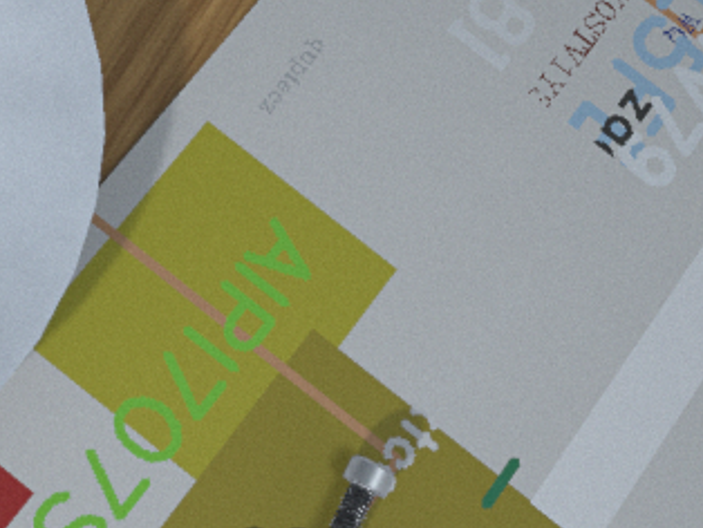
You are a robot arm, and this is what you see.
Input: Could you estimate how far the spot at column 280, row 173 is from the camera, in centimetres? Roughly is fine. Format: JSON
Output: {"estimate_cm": 31}
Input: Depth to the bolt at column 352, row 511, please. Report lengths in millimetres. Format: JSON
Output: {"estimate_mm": 290}
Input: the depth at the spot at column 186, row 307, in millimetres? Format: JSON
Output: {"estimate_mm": 299}
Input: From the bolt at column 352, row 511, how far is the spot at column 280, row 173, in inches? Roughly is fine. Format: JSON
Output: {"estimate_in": 4}
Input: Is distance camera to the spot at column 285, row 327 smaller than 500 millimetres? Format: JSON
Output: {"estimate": true}
